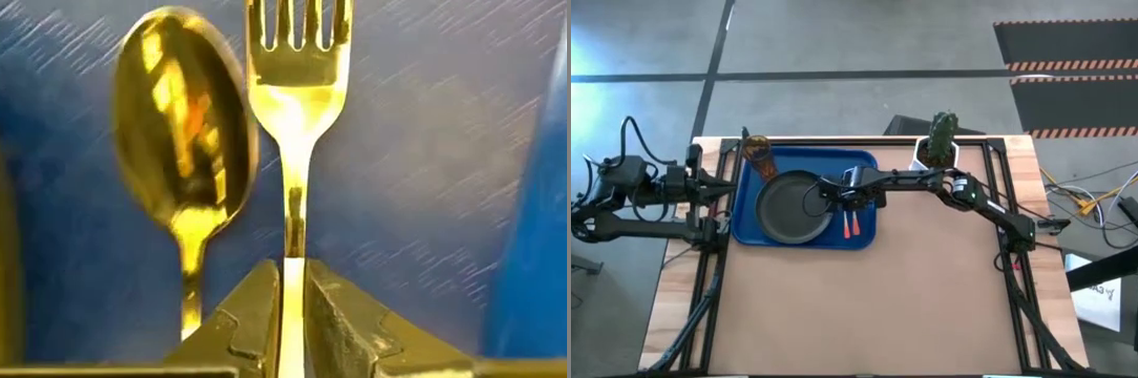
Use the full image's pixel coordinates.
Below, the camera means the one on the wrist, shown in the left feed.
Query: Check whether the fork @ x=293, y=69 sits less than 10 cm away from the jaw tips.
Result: yes
